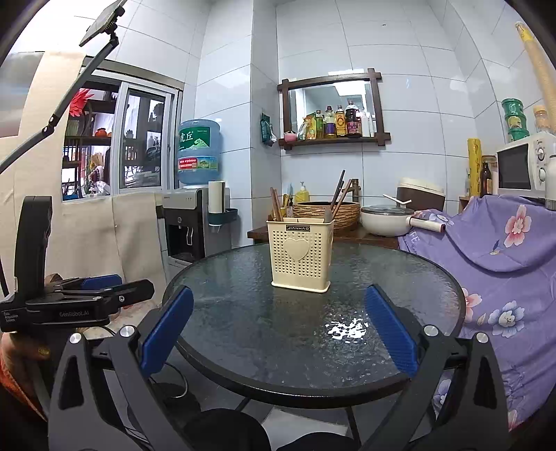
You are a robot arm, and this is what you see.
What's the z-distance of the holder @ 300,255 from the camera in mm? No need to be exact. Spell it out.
four hundred fifty-five millimetres
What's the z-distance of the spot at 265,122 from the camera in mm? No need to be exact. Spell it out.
one thousand two hundred fifty-three millimetres
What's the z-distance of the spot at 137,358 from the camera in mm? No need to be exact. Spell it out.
fifty-seven millimetres
